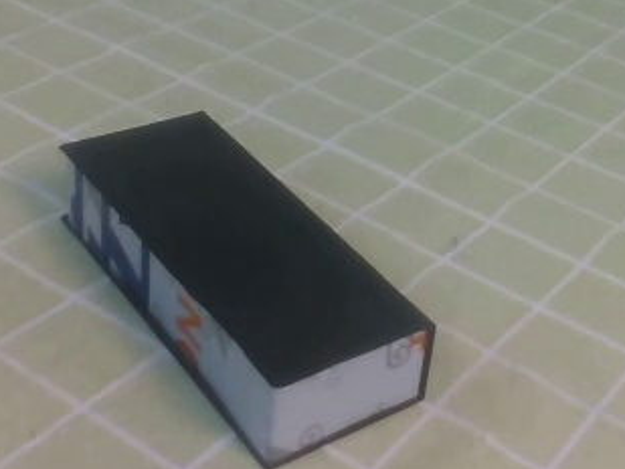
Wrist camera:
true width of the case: 7.4 cm.
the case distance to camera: 46.1 cm.
